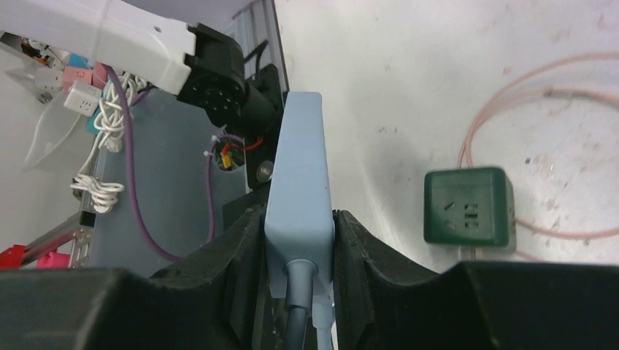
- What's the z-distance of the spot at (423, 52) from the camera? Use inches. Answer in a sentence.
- The z-distance from the camera to the spot at (423, 52) is 14.2 inches.
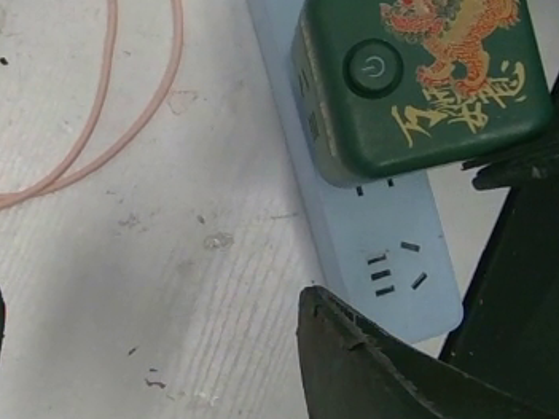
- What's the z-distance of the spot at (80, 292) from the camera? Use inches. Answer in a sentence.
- The z-distance from the camera to the spot at (80, 292) is 10.5 inches.
